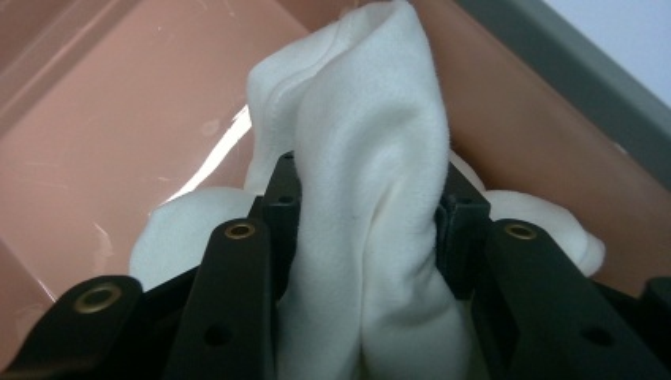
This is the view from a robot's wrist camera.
distance between the white cloth seen at (372,181) and the surface at (136,227): 140mm
camera-to-surface at (372,176) distance: 81mm
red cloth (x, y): No red cloth in view
the pink bin wall seen at (513,103) range from camera: 96mm
